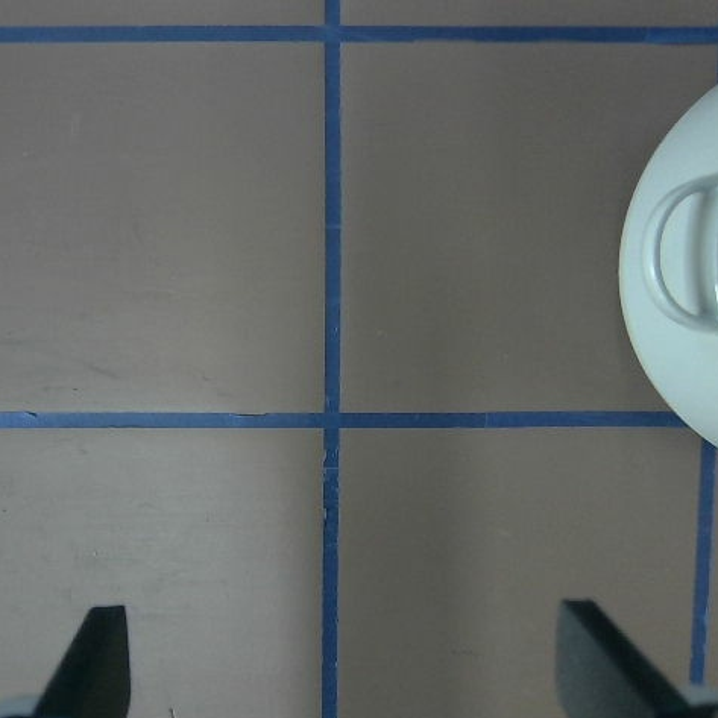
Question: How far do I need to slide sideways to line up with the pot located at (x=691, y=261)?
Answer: Just about 17.7 cm to the right.

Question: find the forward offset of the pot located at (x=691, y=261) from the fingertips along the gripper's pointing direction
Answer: Estimated 17.4 cm.

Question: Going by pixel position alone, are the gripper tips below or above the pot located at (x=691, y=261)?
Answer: The gripper tips appear below the pot located at (x=691, y=261) in the image.

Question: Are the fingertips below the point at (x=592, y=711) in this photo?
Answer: No.

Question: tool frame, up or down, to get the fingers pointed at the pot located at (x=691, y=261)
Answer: The gripper should go up.

